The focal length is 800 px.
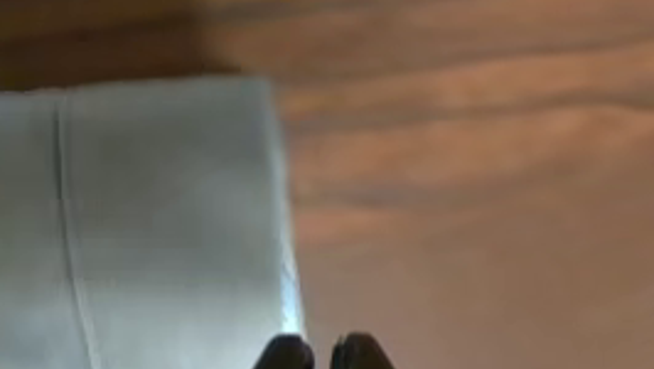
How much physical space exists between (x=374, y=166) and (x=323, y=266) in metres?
0.03

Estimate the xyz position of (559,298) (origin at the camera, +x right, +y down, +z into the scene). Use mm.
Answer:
(64, 31, 226)

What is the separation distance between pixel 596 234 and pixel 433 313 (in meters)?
0.05

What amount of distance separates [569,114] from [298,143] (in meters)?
0.08

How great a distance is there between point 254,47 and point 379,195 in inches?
1.97

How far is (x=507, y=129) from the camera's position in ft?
0.72

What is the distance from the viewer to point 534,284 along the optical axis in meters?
0.22

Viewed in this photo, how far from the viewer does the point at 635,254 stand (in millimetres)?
233

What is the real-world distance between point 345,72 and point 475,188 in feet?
0.16

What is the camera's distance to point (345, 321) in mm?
209

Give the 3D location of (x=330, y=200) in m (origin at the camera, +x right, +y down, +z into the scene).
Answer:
(0.001, 0.004, 0.205)

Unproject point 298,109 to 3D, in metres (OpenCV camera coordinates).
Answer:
(-0.007, -0.019, 0.201)

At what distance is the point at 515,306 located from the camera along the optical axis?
0.729ft

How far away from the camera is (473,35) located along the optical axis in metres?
0.21

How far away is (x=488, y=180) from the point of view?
0.22 meters

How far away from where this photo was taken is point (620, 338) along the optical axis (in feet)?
0.76

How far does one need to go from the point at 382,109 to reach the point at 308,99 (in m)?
0.02

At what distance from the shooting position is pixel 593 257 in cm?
22.9
